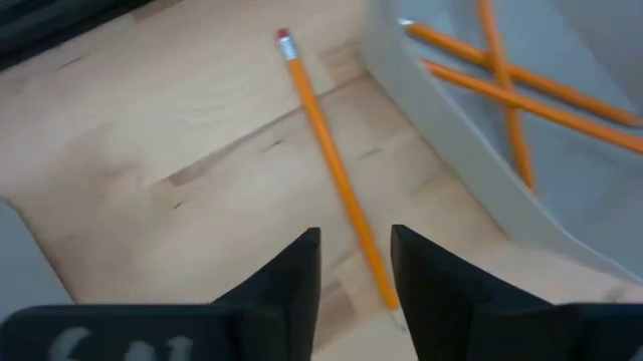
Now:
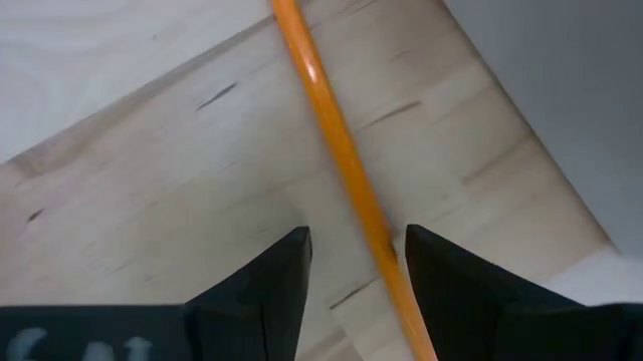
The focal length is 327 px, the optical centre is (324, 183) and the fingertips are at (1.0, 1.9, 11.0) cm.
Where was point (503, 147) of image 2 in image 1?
[430, 173]
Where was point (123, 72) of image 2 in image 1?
[227, 134]
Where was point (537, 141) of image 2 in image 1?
[449, 170]
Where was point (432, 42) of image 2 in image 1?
[385, 117]
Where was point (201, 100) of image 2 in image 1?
[263, 148]
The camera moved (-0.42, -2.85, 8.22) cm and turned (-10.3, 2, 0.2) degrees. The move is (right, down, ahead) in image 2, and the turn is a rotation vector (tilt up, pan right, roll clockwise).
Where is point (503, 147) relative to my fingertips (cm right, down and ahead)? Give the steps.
Same point in image 1: (430, 173)
Lens distortion: small
Without the rotation = (430, 173) rotated by (10.3, -2, -0.2) degrees = (420, 113)
Disparity in x = 420 - 503 = -83 px
Pixels from centre = 420 - 324 = 96 px
Depth = (focal length × move right - pixels from centre × move ahead) / disparity = (327 × (-0.42) - 96 × 8.22) / (-83) = (-137.34 - 789.12) / (-83) = -926.46 / (-83) = 11.2 cm
Right of the camera = (x - centre x) × depth / focal length = (503 - 324) × 11.2 / 327 = 6.1 cm
Down from the camera = (y - centre y) × depth / focal length = (147 - 183) × 11.2 / 327 = -1.2 cm
Offset = (right, down, depth) - fingertips = (6.1, -1.2, 11.2) - (1.0, 1.9, 11.0) = (5.1, -3.1, 0.2) cm
Between the fingers? no
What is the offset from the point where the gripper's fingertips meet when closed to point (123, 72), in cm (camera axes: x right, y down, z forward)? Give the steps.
Same point in image 1: (227, 134)
Lens distortion: small
Without the rotation = (227, 134) rotated by (10.3, -2, -0.2) degrees = (209, 71)
Disparity in x = 209 - 123 = 86 px
Pixels from centre = 209 - 324 = -115 px
Depth = (focal length × move right - pixels from centre × move ahead) / disparity = (327 × (-0.42) - (-115) × 8.22) / 86 = (-137.34 - (-945.3)) / 86 = 807.96 / 86 = 9.4 cm
Right of the camera = (x - centre x) × depth / focal length = (123 - 324) × 9.4 / 327 = -5.8 cm
Down from the camera = (y - centre y) × depth / focal length = (72 - 183) × 9.4 / 327 = -3.2 cm
Offset = (right, down, depth) - fingertips = (-5.8, -3.2, 9.4) - (1.0, 1.9, 11.0) = (-6.8, -5.1, -1.6) cm
Between the fingers? no
